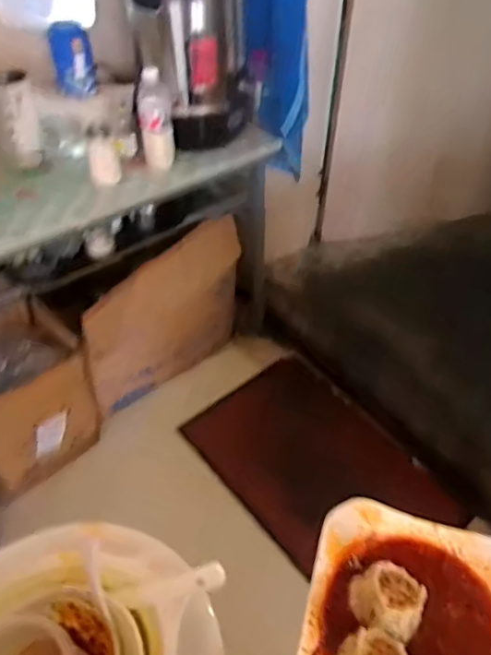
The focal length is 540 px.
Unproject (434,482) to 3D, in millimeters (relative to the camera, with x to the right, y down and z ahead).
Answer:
(586, 474, 1658)

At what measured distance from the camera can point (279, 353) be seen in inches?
79.86

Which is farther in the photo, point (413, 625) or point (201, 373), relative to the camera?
point (201, 373)

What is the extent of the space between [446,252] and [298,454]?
933 mm

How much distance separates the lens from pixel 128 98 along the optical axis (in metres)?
1.355

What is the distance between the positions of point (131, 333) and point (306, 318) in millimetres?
650

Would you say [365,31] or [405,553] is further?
[365,31]

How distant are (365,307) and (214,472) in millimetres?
788

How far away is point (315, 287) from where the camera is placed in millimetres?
2026

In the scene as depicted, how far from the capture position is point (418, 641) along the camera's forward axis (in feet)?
1.299

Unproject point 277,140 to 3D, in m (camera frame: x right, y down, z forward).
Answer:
(0.089, -0.511, 1.447)

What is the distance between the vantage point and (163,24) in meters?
1.249

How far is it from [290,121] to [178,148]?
30.6 centimetres

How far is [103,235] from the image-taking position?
141.5cm

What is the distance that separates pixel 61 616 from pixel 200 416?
4.936 ft

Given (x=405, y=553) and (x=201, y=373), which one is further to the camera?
(x=201, y=373)

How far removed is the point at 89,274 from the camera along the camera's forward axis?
58.12 inches

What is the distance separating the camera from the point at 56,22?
1.322 m

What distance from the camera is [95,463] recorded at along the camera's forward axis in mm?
1793

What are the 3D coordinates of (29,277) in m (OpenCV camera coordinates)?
(-0.535, -0.131, 1.436)

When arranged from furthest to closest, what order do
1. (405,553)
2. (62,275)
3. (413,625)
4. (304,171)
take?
(304,171) > (62,275) > (405,553) > (413,625)

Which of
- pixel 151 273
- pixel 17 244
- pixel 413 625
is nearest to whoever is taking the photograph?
pixel 413 625

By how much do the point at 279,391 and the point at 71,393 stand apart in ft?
2.405
